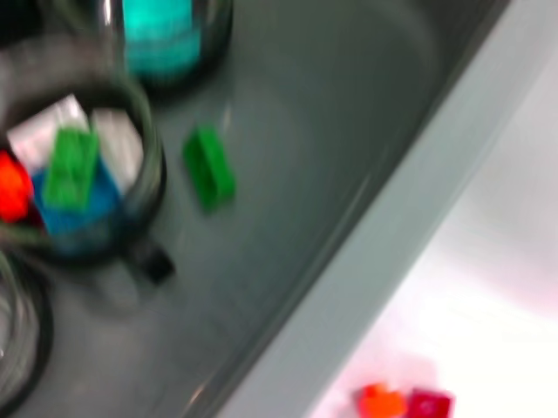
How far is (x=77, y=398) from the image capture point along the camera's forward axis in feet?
0.715

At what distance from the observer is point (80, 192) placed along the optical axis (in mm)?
218

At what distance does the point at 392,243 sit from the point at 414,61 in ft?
0.688

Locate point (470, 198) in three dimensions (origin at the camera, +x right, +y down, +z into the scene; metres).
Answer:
(0.094, -0.006, 0.255)

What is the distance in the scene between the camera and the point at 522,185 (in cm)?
25.8

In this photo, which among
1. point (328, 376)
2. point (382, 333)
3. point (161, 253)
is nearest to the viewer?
point (328, 376)

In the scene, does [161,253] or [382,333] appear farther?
[382,333]

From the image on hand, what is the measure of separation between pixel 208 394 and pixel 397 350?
3.27 inches

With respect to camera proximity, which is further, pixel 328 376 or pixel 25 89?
pixel 25 89

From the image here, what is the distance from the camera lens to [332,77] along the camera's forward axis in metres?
0.267

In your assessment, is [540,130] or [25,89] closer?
[25,89]

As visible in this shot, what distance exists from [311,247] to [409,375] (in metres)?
0.069

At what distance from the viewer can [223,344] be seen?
8.95 inches

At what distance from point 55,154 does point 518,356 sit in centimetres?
21.5

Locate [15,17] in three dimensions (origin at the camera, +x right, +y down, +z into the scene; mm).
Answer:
(-100, -76, 208)

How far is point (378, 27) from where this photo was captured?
0.903 feet

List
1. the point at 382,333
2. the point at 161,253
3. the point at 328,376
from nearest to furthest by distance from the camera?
the point at 328,376
the point at 161,253
the point at 382,333

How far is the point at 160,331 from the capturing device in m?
0.227

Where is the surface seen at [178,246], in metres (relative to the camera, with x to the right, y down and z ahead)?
(-0.042, 0.015, 0.238)

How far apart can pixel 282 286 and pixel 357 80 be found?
0.364ft

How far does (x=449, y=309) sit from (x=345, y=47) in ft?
0.454

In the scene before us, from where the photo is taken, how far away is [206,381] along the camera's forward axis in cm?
22.3

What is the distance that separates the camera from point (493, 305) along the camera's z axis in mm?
242
